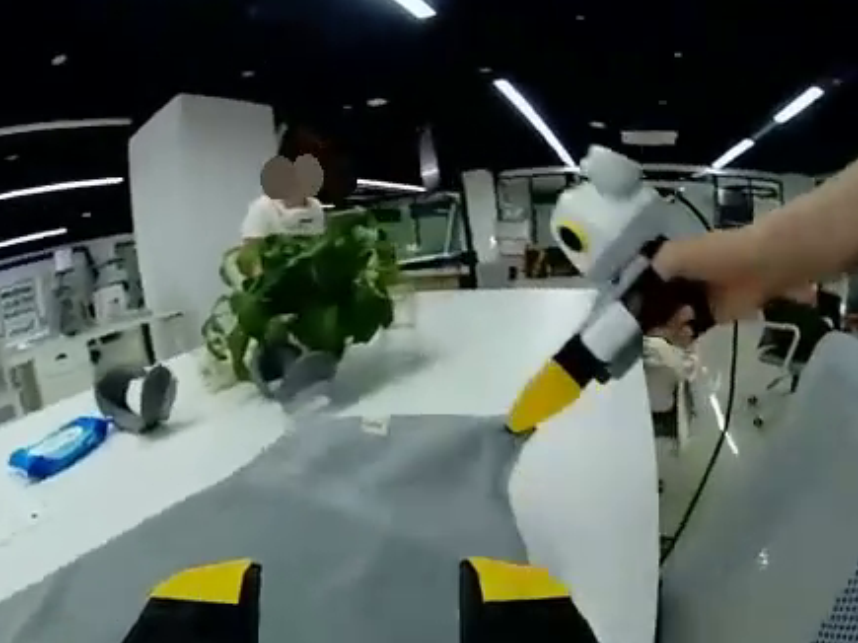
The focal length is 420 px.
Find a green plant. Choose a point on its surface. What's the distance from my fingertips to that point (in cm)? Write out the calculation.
Where the fingertips would meet: pixel (366, 533), depth ≈ 12.4 cm
Green plant: pixel (314, 292), depth ≈ 65.4 cm
Ahead = object depth - fingertip depth = 65.4 - 12.4 = 53.0 cm
Right of the fingertips ≈ -9.3 cm
Down from the fingertips ≈ -17.8 cm
Total distance = √(ahead² + right² + down²) = √(53.0² + (-9.3)² + (-17.8)²) = 56.7 cm
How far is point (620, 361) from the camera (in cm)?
21.7
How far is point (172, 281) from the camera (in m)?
3.230
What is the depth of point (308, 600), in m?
0.256
